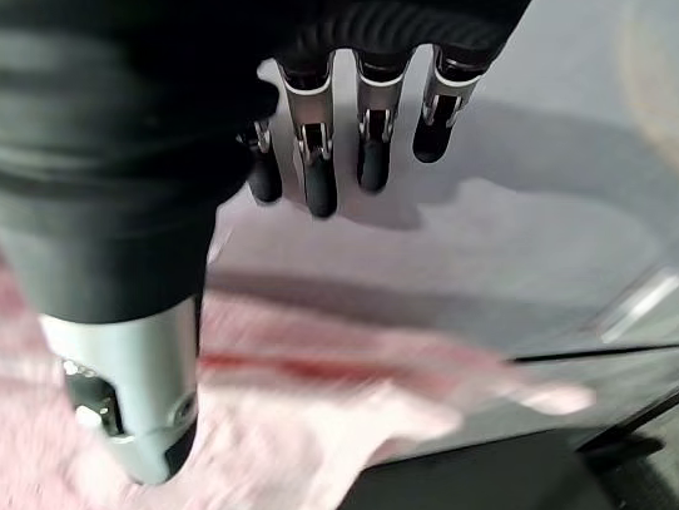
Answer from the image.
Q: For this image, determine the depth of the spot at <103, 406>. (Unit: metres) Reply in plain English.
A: Relative to the camera, the spot at <103, 406> sits at a depth of 0.071 m.
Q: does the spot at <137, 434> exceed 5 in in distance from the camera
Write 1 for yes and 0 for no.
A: 0
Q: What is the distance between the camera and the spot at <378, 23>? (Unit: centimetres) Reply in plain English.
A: The spot at <378, 23> lies at roughly 7.3 cm from the camera.
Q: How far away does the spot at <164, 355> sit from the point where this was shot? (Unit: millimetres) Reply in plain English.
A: In this image, the depth of the spot at <164, 355> is roughly 71 mm.
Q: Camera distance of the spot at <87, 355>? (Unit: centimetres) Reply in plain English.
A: From the lens, the spot at <87, 355> is about 6.4 cm away.
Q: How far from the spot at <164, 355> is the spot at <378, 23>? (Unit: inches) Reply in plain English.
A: distance from the spot at <378, 23> to the spot at <164, 355> is roughly 2.8 in
